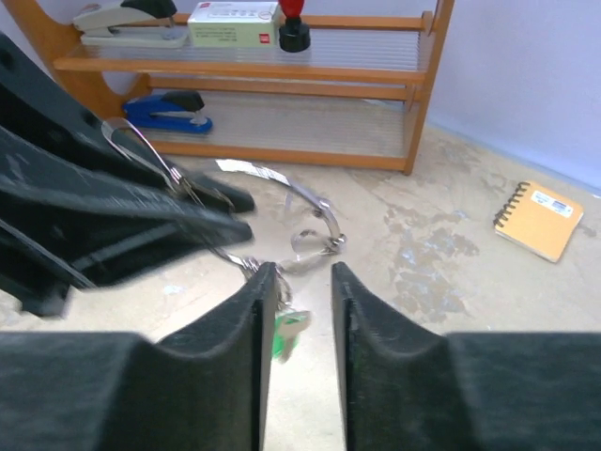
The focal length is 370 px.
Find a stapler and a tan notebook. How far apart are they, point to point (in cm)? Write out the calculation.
Stapler: at (99, 21), depth ≈ 48.8 cm
Tan notebook: at (539, 220), depth ≈ 47.4 cm
Difference in the image plane ≈ 63.9 cm
Depth difference = 48.8 - 47.4 = 1.4 cm
Total distance = sqrt(difference in the image plane^2 + depth difference^2) = sqrt(63.9^2 + 1.4^2) = 63.9 cm
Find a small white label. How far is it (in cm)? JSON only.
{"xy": [539, 197], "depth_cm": 49.3}
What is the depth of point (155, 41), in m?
0.492
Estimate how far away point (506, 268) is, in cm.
44.8
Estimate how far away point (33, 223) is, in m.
0.139
